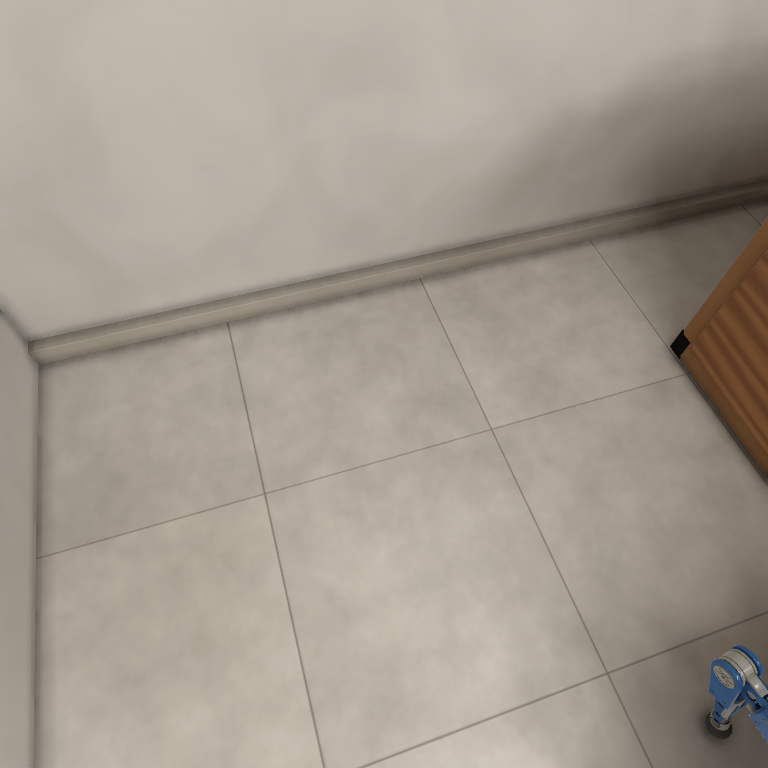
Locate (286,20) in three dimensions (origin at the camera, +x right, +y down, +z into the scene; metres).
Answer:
(-0.188, -0.700, 1.090)

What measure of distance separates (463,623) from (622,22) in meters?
1.413

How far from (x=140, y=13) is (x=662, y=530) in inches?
60.14

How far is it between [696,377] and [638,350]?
0.547 feet

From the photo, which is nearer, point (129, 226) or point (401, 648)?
point (401, 648)

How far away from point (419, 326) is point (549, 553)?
0.723 meters

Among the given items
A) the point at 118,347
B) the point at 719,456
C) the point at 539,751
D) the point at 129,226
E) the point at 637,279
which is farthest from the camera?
the point at 637,279

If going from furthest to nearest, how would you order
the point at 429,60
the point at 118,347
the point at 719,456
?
the point at 118,347 > the point at 719,456 > the point at 429,60

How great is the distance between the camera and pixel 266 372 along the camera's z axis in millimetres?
1572

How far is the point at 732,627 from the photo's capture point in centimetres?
123.1

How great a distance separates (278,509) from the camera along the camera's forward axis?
1.359 m

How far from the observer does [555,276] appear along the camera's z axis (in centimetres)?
178.8

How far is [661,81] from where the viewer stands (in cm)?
148.6

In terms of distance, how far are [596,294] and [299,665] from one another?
1328 millimetres

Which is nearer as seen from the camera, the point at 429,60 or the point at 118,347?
the point at 429,60

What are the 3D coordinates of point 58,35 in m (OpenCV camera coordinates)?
(-0.573, -0.614, 0.997)

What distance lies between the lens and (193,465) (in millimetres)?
1417

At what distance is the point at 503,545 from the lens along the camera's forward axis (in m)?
1.321

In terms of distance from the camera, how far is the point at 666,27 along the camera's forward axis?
1.359 meters

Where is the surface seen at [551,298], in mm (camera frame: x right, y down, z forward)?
(514, -263, 1737)

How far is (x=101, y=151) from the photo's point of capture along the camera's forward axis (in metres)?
1.185

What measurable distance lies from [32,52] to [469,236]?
1.163 m

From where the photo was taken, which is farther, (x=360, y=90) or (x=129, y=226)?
(x=129, y=226)
